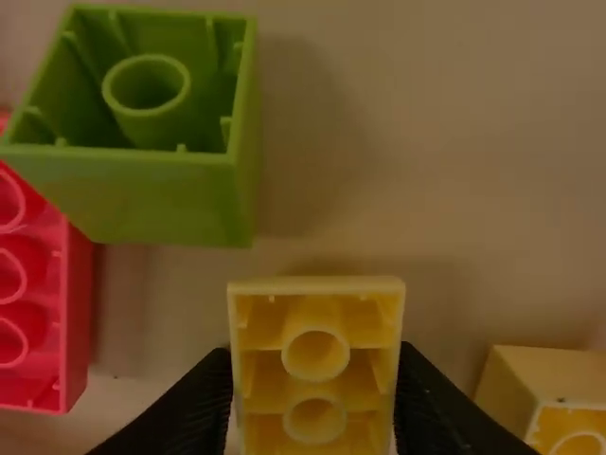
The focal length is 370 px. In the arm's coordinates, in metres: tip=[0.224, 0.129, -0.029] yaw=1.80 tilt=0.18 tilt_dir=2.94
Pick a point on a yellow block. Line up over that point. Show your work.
Yellow block: pixel (314, 353)
Going straight down, the gripper lands at: (313, 365)
Error right in the image ≈ 0.000 m
Error up in the image ≈ 0.012 m
Image right, in the arm's axes = (cos(yaw), sin(yaw)) = (cos(1.80), sin(1.80)) = (-0.227, 0.974)
Image up, in the arm's axes = (-sin(yaw), cos(yaw)) = (-0.974, -0.227)
Move = error right × image right + error up × image up = 0.000 × (-0.227, 0.974) + 0.012 × (-0.974, -0.227) = (-0.012, -0.003) m
Target = tip + move = (0.224, 0.129) + (-0.012, -0.003) = (0.212, 0.126) m
Distance to move = √((-0.012)² + (-0.003)²) = 0.012 m
Already lined up (within 0.02 m)? 0.012 < 0.02, so yes
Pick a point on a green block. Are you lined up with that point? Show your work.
Green block: pixel (171, 190)
Going straight down, the gripper lands at: (313, 365)
Error right in the image ≈ -0.023 m
Error up in the image ≈ 0.051 m
Image right, in the arm's axes = (cos(yaw), sin(yaw)) = (cos(1.80), sin(1.80)) = (-0.227, 0.974)
Image up, in the arm's axes = (-sin(yaw), cos(yaw)) = (-0.974, -0.227)
Move = error right × image right + error up × image up = -0.023 × (-0.227, 0.974) + 0.051 × (-0.974, -0.227) = (-0.044, -0.034) m
Target = tip + move = (0.224, 0.129) + (-0.044, -0.034) = (0.180, 0.095) m
Distance to move = √((-0.044)² + (-0.034)²) = 0.056 m
Lined up (within 0.02 m)? 0.056 ≥ 0.02, so no
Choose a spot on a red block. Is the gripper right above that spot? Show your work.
Red block: pixel (70, 313)
Going straight down, the gripper lands at: (313, 365)
Error right in the image ≈ -0.052 m
Error up in the image ≈ 0.021 m
Image right, in the arm's axes = (cos(yaw), sin(yaw)) = (cos(1.80), sin(1.80)) = (-0.227, 0.974)
Image up, in the arm's axes = (-sin(yaw), cos(yaw)) = (-0.974, -0.227)
Move = error right × image right + error up × image up = -0.052 × (-0.227, 0.974) + 0.021 × (-0.974, -0.227) = (-0.009, -0.055) m
Target = tip + move = (0.224, 0.129) + (-0.009, -0.055) = (0.215, 0.074) m
Distance to move = √((-0.009)² + (-0.055)²) = 0.056 m
Lined up (within 0.02 m)? 0.056 ≥ 0.02, so no
